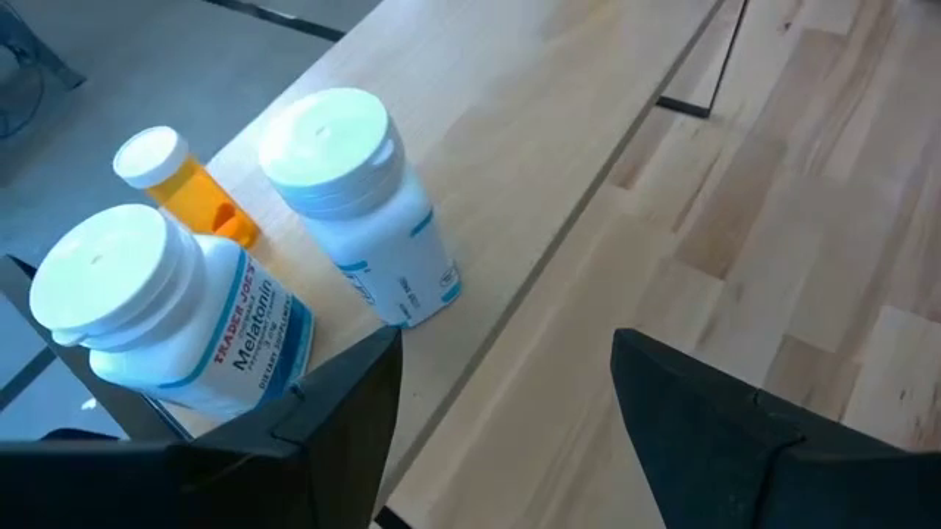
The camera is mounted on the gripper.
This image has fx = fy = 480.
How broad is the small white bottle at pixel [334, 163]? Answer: 0.036 metres
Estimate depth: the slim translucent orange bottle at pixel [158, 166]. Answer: 0.178 metres
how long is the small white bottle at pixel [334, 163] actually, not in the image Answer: 0.088 metres
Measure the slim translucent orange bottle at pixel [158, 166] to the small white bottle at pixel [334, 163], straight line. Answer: 0.097 metres
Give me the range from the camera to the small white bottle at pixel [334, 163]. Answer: 0.128 metres
